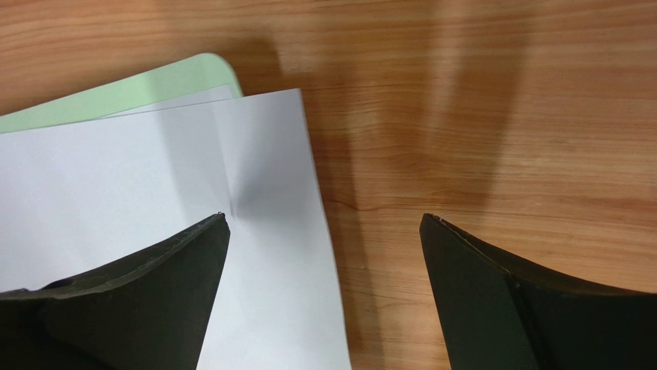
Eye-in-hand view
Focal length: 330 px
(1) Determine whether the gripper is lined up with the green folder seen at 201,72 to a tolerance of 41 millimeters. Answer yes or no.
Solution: no
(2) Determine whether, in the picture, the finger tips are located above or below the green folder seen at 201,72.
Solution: below
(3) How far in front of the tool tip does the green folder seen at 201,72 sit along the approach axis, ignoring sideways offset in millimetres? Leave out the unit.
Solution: 56
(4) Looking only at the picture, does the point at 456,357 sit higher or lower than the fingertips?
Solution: lower
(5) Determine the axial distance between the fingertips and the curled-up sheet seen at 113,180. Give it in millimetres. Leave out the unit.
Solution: 44
